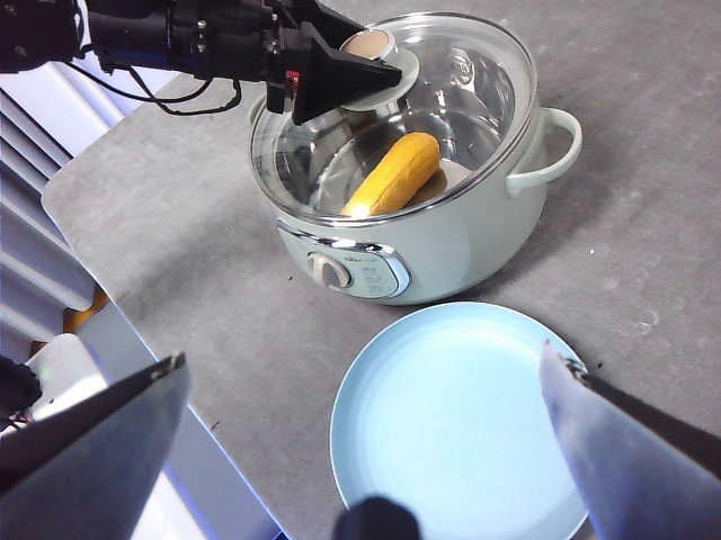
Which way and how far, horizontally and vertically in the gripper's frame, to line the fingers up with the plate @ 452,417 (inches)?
2.6 in to the right, 7.1 in down
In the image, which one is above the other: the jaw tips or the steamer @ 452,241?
the steamer @ 452,241
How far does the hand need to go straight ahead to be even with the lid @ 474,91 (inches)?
14.7 in
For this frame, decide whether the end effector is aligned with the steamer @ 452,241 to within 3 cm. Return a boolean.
false
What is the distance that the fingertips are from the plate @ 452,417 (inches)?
11.2 in
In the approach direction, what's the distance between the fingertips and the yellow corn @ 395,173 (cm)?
32.8 cm
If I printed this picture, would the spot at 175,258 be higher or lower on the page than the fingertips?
higher
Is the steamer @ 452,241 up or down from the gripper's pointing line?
down
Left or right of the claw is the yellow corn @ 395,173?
right
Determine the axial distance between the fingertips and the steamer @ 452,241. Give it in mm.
245 mm
